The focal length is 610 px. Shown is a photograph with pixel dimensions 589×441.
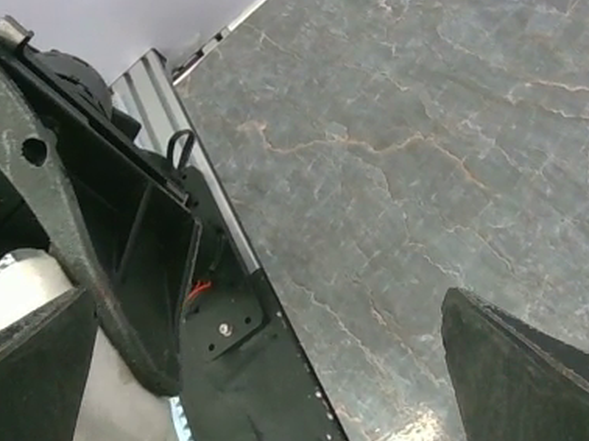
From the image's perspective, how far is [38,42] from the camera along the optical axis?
2.229ft

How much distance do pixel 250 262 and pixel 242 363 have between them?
0.090 meters

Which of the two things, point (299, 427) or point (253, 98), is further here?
point (253, 98)

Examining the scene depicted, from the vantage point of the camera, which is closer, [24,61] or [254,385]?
[24,61]

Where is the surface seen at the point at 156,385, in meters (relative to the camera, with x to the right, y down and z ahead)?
(-0.036, 0.043, 0.156)

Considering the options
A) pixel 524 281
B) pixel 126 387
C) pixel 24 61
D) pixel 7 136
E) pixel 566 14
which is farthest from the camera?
pixel 566 14

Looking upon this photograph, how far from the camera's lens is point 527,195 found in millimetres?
434

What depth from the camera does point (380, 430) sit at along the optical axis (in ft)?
1.377

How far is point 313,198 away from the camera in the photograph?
52.8 centimetres

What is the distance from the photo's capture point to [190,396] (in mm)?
507

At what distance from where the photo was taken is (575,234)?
0.407m

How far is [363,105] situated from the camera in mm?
542

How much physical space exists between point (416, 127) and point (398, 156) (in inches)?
1.16

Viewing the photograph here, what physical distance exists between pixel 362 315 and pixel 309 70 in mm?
256

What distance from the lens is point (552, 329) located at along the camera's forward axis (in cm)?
39.1

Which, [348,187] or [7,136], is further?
[348,187]

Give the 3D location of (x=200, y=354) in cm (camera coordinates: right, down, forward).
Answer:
(-7.9, 11.3, 51.2)

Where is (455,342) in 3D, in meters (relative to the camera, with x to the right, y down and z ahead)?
(0.037, 0.028, 0.140)

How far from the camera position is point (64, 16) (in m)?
0.671

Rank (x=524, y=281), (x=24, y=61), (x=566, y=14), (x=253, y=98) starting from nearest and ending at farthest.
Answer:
(x=24, y=61) → (x=524, y=281) → (x=566, y=14) → (x=253, y=98)

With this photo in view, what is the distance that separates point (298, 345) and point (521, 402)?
0.384m

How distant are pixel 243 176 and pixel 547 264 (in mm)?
285

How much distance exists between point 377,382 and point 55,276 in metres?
0.312
